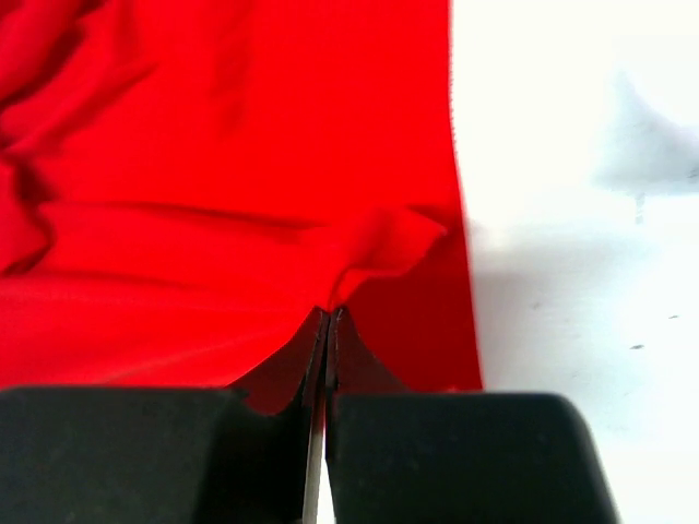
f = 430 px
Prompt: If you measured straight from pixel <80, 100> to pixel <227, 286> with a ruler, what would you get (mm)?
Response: About 150 mm, straight-line.

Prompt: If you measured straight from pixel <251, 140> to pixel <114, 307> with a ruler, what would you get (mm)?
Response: About 148 mm, straight-line.

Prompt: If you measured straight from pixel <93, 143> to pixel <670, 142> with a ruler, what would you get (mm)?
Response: About 319 mm, straight-line.

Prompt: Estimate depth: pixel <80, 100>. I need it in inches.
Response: Close to 10.4 in.

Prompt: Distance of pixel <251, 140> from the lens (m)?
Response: The depth is 0.243 m.

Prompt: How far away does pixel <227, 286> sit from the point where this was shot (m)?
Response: Depth: 0.259 m.

